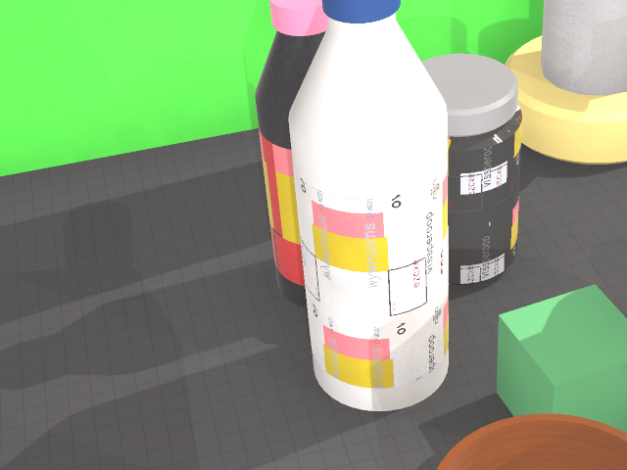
Operator: Is the block @ <575, 361> less than 260 mm out from the lens?
Robot: No.
Operator: Is the spot at pixel <345, 0> less than 700 mm out from the lens?
Robot: Yes.
Operator: Is the spot at pixel <294, 240> less than 300 mm out from the lens?
Robot: No.
Operator: Is the spot at pixel <480, 152> less than 900 mm out from the lens?
Robot: Yes.
Operator: Is the spot at pixel <220, 354> less than 250 mm out from the lens?
Robot: No.
Operator: Is the bottle @ <372, 211> less than 200 mm out from the lens?
Robot: No.
Operator: Which has the larger depth value, the spot at pixel <420, 128> or the spot at pixel <260, 156>?
Robot: The spot at pixel <260, 156> is deeper.
Operator: Depth estimate for the spot at pixel <531, 136>, please. In millimeters, please. Roughly is fine.
Robot: Somewhere near 698 mm.
